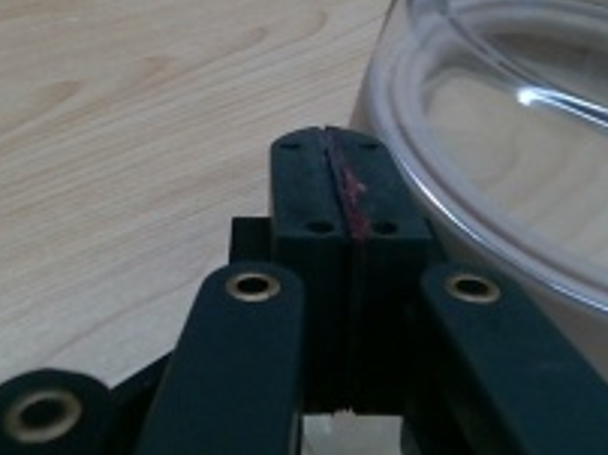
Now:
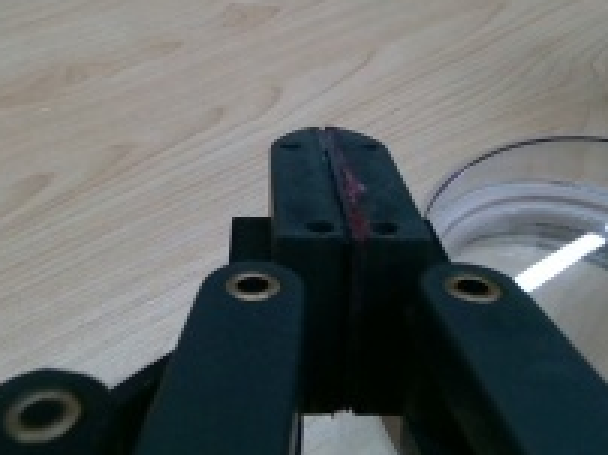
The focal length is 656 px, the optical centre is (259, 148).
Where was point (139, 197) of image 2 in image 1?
[177, 110]
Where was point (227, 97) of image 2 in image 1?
[270, 18]
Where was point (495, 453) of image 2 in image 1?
on the gripper
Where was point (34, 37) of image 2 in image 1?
out of view
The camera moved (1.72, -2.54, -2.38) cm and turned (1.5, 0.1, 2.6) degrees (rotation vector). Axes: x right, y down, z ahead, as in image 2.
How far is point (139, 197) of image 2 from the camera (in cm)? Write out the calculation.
Match in image 1: (177, 110)
Lens distortion: small
Without the rotation = (177, 110) rotated by (-1.5, -0.1, -2.6) degrees = (175, 131)
Disparity in y = 131 - 197 = -66 px
Pixels from centre = 131 - 148 = -17 px
Depth = (focal length * move down - pixels from centre * move ahead) / disparity = (656 * (-2.54) - (-17) * (-2.38)) / (-66) = (-1666.24 - 40.46) / (-66) = -1706.7 / (-66) = 25.9 cm
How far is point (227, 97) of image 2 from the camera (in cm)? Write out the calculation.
Match in image 1: (270, 18)
Lens distortion: small
Without the rotation = (270, 18) rotated by (-1.5, -0.1, -2.6) degrees = (263, 35)
Disparity in y = 35 - 97 = -62 px
Pixels from centre = 35 - 148 = -113 px
Depth = (focal length * move down - pixels from centre * move ahead) / disparity = (656 * (-2.54) - (-113) * (-2.38)) / (-62) = (-1666.24 - 268.94) / (-62) = -1935.18 / (-62) = 31.2 cm
